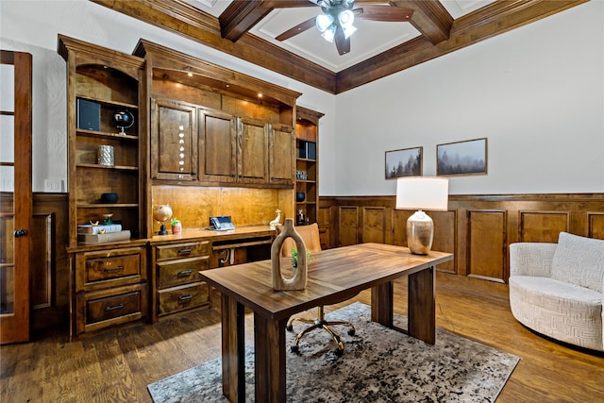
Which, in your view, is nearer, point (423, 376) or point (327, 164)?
point (423, 376)

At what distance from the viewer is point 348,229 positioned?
4953 millimetres

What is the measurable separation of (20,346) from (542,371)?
12.7 feet

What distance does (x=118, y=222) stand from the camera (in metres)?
2.99

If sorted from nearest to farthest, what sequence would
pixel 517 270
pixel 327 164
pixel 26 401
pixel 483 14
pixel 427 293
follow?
pixel 26 401 → pixel 427 293 → pixel 517 270 → pixel 483 14 → pixel 327 164

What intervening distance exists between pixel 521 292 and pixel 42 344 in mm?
4052

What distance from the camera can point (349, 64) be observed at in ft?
15.6

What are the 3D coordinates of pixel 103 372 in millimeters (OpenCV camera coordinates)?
(-1354, 1165, 1948)

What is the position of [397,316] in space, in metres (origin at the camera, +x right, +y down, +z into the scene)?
(0.97, 1.16, 2.88)

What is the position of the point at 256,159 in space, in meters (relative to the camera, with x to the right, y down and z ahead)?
(-0.59, -0.55, 3.68)

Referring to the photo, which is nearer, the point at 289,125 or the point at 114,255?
the point at 114,255

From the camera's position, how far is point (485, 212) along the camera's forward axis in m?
3.44

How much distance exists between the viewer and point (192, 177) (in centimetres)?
313

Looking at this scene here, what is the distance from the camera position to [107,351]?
2211 mm

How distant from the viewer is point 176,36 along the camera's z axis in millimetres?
3344

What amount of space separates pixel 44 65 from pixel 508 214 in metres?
4.93

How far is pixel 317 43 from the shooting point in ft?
13.5

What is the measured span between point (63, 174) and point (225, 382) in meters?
2.42

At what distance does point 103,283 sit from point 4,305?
76 centimetres

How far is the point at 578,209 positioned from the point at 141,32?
4886 millimetres

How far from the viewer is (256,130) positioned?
3.68 metres

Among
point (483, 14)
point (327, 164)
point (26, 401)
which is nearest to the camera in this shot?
point (26, 401)

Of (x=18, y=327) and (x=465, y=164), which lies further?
(x=465, y=164)
